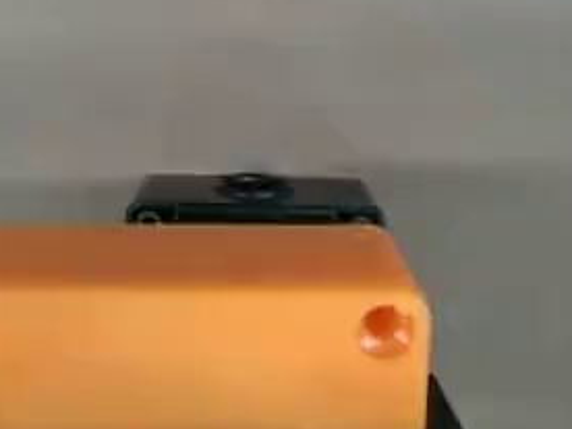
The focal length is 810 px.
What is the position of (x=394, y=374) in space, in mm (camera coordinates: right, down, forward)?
(15, 23, 120)

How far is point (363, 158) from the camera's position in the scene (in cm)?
24.7

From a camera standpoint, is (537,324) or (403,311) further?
(537,324)

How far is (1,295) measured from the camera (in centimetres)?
11.5

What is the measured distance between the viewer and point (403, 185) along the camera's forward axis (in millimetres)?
250

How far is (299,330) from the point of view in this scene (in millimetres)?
118

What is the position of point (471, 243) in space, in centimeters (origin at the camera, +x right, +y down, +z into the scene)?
(5.7, 0.8, 25.6)

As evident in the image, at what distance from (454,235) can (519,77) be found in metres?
0.05

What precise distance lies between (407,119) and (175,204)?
0.08 meters

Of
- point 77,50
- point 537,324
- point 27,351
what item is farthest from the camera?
point 537,324

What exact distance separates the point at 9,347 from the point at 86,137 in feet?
0.43

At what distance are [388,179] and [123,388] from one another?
14.6 cm

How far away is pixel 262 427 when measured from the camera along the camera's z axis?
121 millimetres

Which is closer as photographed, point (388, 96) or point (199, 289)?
point (199, 289)

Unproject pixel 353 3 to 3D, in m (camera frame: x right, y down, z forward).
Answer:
(0.020, -0.062, 0.234)

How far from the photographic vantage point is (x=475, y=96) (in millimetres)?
243

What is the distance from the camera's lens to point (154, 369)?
11.8cm

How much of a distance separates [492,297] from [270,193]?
0.08 m

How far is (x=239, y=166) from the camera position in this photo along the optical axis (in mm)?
245

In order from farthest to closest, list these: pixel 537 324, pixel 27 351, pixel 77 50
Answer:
pixel 537 324, pixel 77 50, pixel 27 351

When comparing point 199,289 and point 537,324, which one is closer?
point 199,289

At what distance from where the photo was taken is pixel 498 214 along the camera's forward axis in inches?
9.99
